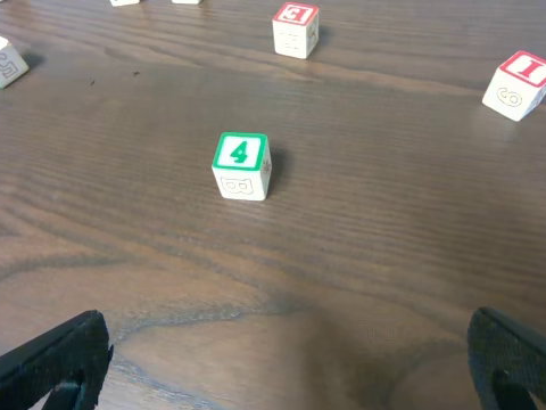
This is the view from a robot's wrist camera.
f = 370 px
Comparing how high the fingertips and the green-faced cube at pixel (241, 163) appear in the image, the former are lower.
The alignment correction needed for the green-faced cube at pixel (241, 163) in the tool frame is 1.0 in to the left and 0.1 in up.
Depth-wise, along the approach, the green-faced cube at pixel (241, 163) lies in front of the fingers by 5.4 in.
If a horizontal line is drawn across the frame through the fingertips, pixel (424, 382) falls below it.
